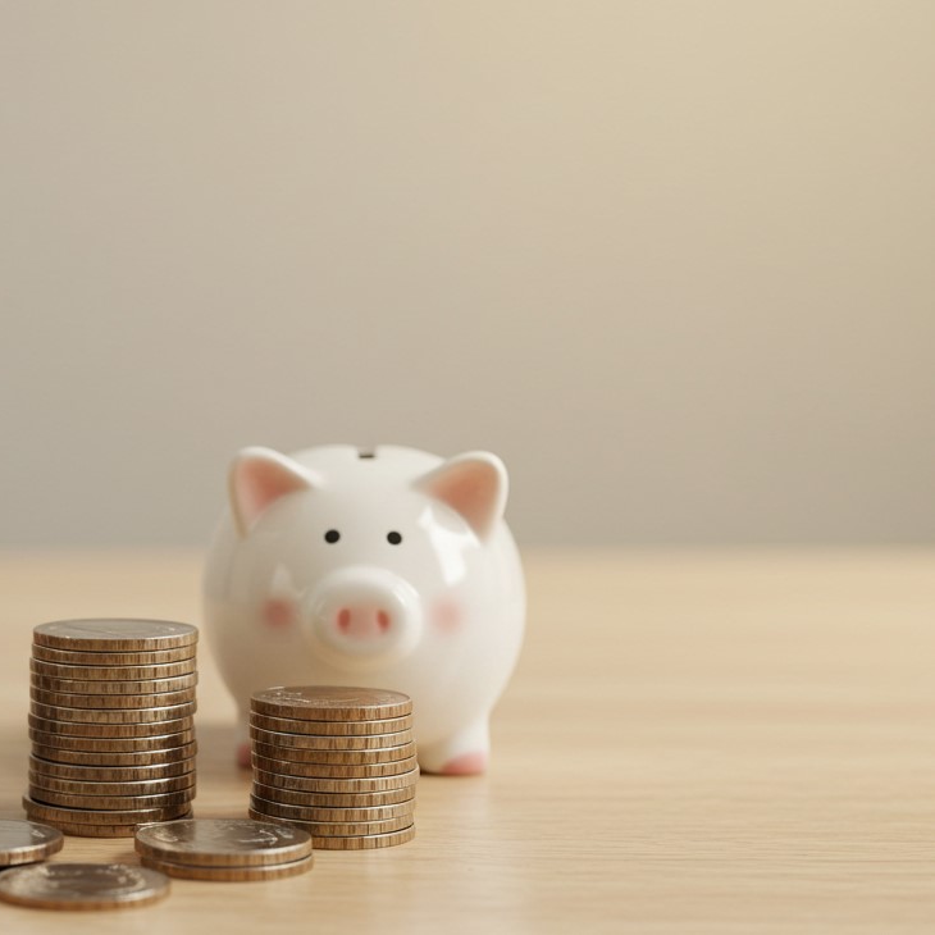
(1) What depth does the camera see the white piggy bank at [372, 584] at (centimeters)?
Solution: 43.3
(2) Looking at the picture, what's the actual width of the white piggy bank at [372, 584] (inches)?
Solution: 2.1
